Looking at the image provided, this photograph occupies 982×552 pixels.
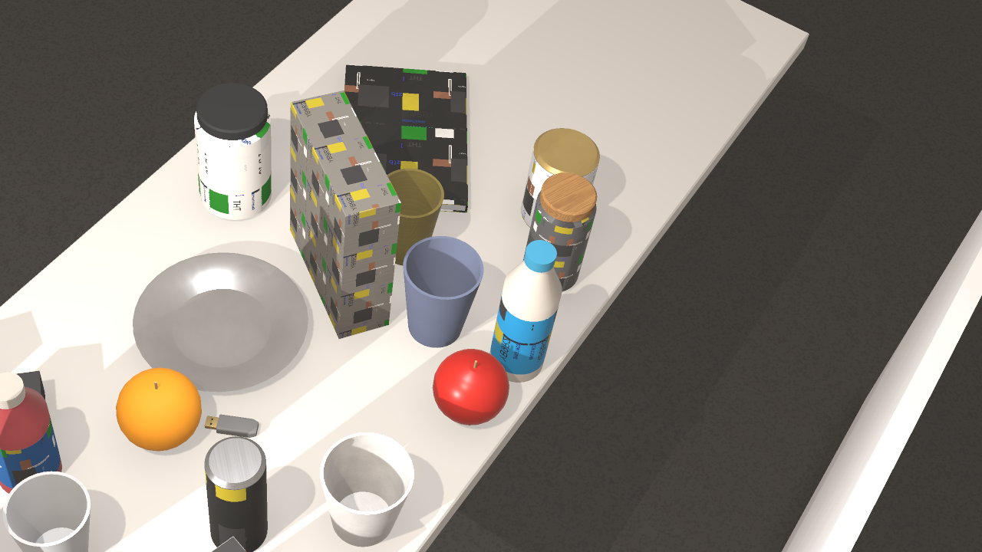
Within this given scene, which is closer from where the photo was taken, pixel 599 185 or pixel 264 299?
pixel 264 299

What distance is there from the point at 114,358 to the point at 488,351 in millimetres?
386

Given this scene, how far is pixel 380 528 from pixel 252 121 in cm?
45.0

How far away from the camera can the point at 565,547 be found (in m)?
2.03

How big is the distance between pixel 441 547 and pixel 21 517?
87.6cm

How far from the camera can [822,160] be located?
8.507 feet

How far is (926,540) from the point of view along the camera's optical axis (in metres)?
2.11

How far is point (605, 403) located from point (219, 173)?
931 mm

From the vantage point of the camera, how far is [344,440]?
1263 mm

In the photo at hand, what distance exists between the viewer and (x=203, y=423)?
4.454 feet

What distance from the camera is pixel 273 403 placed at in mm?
1381

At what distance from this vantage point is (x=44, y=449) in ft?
4.08

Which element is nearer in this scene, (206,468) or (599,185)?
(206,468)

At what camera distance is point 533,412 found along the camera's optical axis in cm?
216.5

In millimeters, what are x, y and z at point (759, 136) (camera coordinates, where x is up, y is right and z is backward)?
(267, 515, -2612)

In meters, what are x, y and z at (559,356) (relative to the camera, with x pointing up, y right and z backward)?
(-0.087, 0.073, -1.459)

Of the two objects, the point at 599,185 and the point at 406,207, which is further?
the point at 599,185

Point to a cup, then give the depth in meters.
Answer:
(49, 514), 1.249 meters
